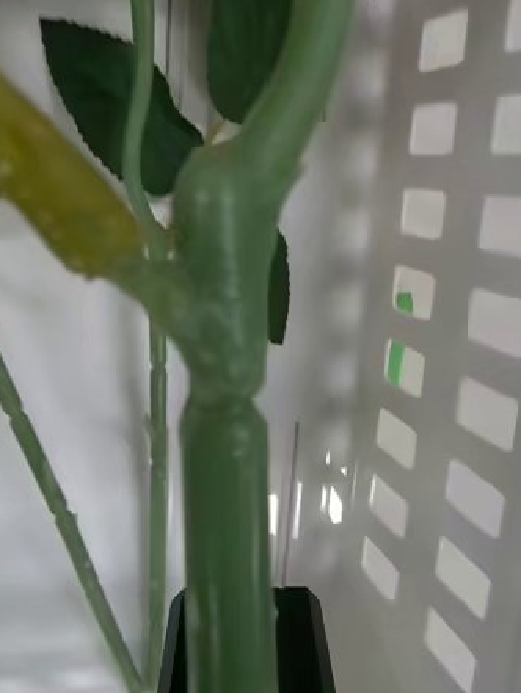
**Question:** Estimate depth: the surface at (94,104). Report lengths in cm. Just the number.
**Answer:** 16.8

**Question:** I'd like to know which is nearer the camera: the surface at (452,201) or the surface at (49,668).
**Answer:** surface at (452,201)

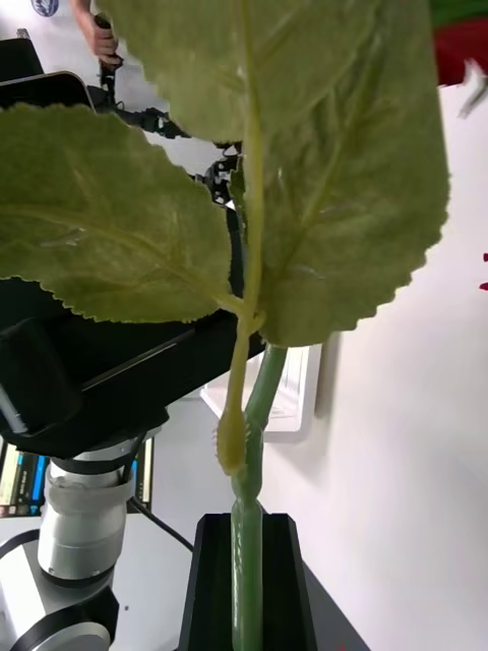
**Question:** Estimate depth: the surface at (228,502). Report lengths in cm. Just the number.
**Answer:** 256.3

**Question:** I'd like to know which is nearer the camera: the surface at (75,591) or the surface at (294,498).
**Answer:** surface at (75,591)

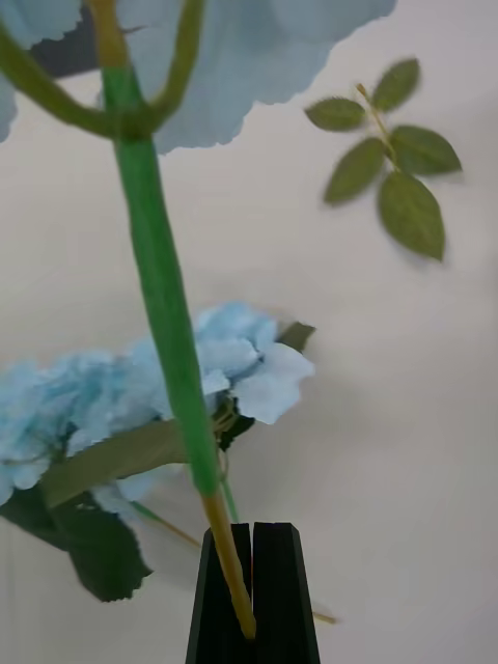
**Question:** Estimate depth: the surface at (80,550). Report lengths in cm. Just the number.
**Answer:** 24.8

